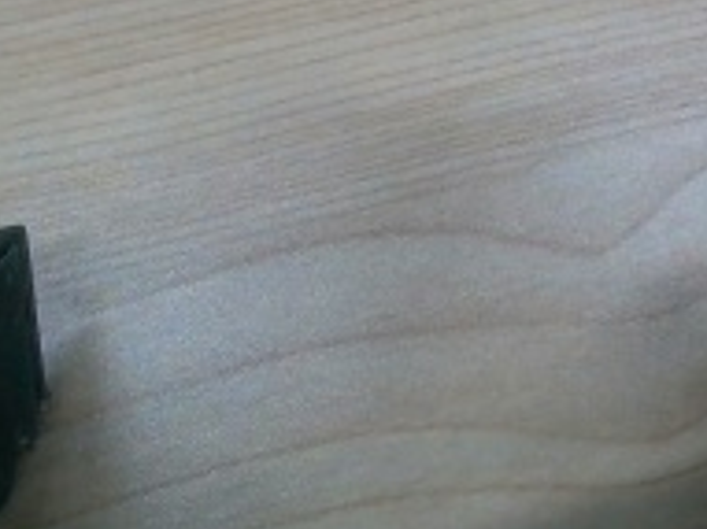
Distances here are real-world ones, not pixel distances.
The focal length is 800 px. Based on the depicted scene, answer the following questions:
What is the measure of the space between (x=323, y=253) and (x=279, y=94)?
0.033 m

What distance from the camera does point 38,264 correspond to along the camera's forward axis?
13.2 centimetres

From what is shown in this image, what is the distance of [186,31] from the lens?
153 mm

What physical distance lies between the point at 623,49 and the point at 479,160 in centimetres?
4.1

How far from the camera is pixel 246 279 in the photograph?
0.134 metres

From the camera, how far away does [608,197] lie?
14.6 centimetres

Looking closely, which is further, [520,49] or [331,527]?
[520,49]

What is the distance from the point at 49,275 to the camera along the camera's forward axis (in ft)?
0.432

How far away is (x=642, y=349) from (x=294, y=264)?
0.060 m

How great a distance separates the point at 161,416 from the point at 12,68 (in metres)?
0.073

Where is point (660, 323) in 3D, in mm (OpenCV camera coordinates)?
(52, 10, 137)

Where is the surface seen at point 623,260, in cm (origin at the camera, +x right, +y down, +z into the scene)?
(4.7, -0.1, 14.1)

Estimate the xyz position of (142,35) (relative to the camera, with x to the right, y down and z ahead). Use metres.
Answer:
(-0.041, -0.044, 0.152)

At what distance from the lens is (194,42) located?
152mm

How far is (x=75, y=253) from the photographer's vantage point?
0.438 ft

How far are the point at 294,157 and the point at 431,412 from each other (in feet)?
0.167

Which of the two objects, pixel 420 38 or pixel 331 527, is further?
pixel 420 38

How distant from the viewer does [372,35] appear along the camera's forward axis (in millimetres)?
156

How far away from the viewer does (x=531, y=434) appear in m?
0.128
